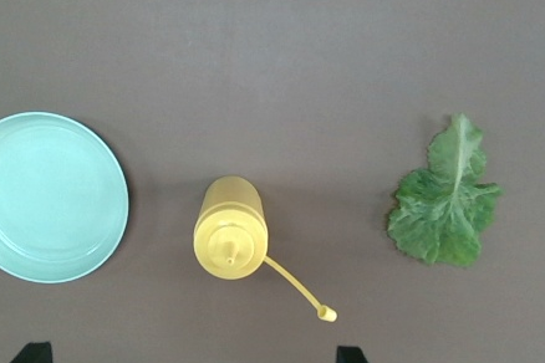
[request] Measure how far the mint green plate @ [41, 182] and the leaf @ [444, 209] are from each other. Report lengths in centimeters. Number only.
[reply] 45.9
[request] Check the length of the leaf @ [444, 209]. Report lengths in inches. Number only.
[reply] 6.3
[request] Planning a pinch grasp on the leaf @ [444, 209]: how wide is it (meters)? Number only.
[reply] 0.104
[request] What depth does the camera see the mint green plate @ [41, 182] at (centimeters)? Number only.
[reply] 55.7
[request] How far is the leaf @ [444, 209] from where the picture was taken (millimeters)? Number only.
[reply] 534
